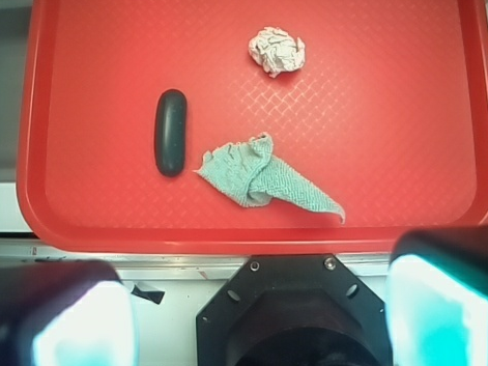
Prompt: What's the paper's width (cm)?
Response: 4.7

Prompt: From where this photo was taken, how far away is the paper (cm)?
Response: 28.6

